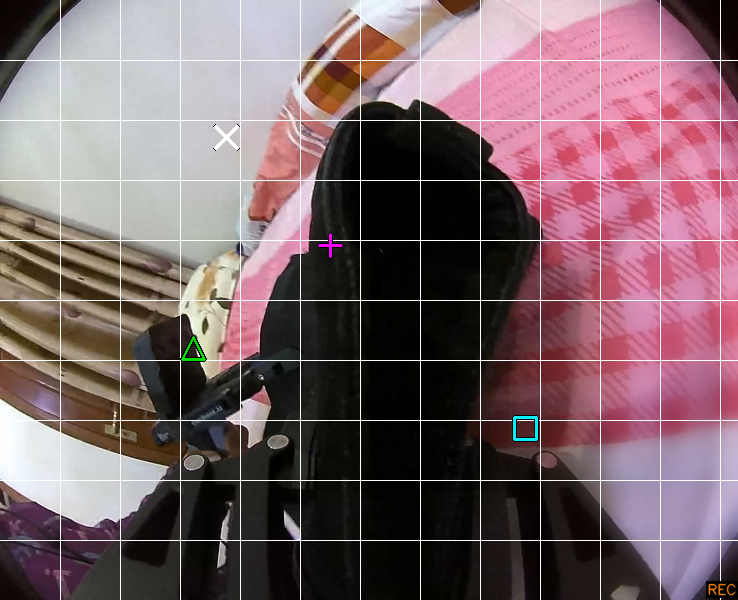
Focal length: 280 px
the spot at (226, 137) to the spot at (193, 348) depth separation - 29.2 cm.
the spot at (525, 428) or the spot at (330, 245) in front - The spot at (330, 245).
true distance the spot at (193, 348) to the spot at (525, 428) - 30.8 cm.
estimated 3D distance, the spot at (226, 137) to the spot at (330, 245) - 74.7 cm.
